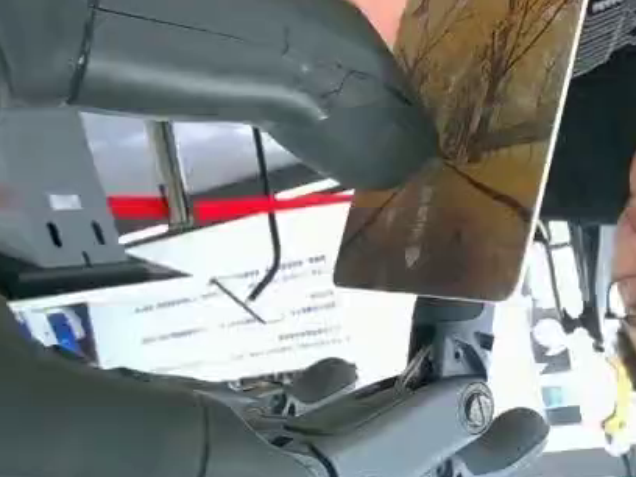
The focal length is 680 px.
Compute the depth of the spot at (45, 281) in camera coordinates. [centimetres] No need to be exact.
123 cm
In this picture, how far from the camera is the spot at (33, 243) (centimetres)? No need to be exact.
127 cm
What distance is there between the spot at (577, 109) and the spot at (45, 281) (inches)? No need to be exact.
37 in
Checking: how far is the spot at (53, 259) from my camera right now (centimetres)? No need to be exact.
129 cm
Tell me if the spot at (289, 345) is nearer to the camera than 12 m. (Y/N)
Y
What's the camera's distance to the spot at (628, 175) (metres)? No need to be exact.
0.71 m
